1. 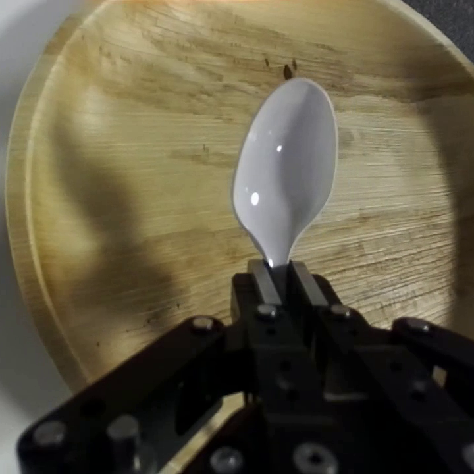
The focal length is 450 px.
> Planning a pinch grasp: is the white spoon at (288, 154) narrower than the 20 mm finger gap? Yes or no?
no
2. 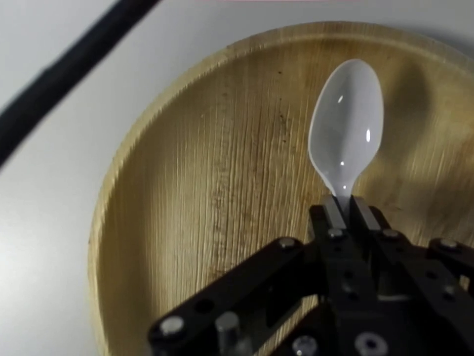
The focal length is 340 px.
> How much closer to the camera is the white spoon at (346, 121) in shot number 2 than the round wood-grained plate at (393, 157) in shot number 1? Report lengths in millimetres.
75 mm
